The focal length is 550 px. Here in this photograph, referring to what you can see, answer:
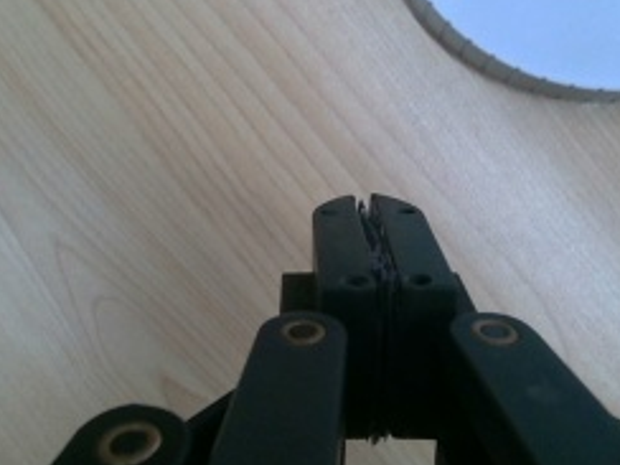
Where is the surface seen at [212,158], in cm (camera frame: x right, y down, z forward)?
(-3.9, -3.0, 22.0)

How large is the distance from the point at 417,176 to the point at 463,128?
26mm

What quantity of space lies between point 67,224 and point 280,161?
9.2cm

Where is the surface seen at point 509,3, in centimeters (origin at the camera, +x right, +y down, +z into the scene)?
(7.2, -8.3, 19.5)

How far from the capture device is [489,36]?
19.5cm

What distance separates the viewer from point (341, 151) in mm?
215

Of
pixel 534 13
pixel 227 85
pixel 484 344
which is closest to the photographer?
pixel 484 344

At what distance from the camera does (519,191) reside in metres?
0.209

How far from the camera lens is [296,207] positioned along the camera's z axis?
0.217 m

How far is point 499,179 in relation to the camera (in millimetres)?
210

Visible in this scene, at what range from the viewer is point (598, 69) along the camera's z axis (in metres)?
0.193

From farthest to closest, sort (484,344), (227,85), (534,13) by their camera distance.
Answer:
(227,85), (534,13), (484,344)

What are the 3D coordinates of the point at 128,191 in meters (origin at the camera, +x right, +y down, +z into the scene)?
(-0.073, -0.017, 0.223)

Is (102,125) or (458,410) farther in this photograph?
(102,125)

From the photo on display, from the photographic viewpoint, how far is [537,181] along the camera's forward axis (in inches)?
8.21

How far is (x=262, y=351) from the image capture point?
0.071m

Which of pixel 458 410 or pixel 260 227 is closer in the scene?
pixel 458 410

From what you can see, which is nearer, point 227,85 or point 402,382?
point 402,382

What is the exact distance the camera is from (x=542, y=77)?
0.194 meters

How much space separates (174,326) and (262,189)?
65mm

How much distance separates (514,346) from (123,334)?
187 millimetres

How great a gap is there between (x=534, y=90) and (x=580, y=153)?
0.030 metres

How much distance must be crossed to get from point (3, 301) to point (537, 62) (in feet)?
0.752
